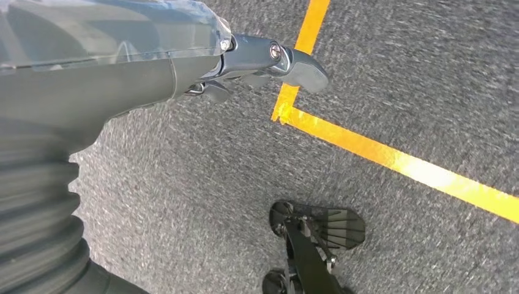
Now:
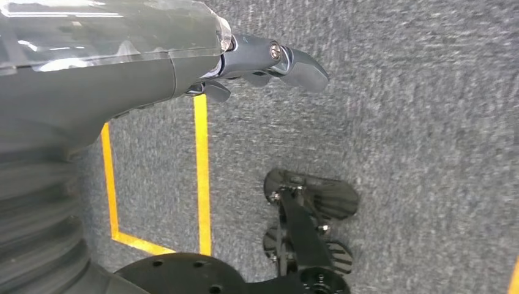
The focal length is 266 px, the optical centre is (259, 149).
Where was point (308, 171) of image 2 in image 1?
[313, 200]
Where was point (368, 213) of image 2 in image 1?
[376, 241]
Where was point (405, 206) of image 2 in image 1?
[414, 232]
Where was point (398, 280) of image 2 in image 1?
out of view
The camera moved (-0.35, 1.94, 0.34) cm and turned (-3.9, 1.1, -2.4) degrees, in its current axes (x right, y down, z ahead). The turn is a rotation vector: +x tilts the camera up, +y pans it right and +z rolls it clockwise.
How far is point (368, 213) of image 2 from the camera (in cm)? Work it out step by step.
Same point in image 1: (376, 241)
Lens distortion: small
Corrected for the turn = (376, 241) rotated by (3.9, -1.1, 2.4) degrees = (364, 225)
Parallax in y = 225 - 213 = 12 px
Pixels from centre = 225 - 149 = 76 px
Depth = (focal length · move down - pixels from centre · move ahead) / parallax = (266 · 1.94 - 76 · 0.34) / 12 = (516.04 - 25.84) / 12 = 490.2 / 12 = 40.9 cm
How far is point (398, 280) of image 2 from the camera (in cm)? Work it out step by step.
Same point in image 1: out of view, so can't triangulate
Depth ≈ 40.9 cm
